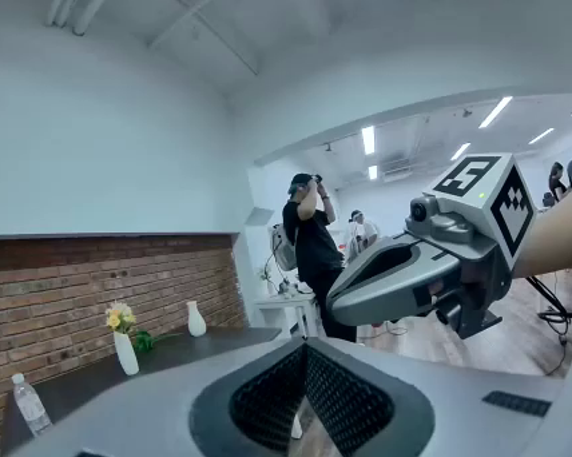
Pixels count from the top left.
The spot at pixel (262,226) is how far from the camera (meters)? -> 2.273 m
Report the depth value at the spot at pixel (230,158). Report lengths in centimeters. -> 212.7 cm
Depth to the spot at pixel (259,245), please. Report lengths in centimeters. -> 214.2 cm
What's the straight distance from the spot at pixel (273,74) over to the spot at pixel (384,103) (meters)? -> 1.263 m
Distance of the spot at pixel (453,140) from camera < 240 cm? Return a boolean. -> false
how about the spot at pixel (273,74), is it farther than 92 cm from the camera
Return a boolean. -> true
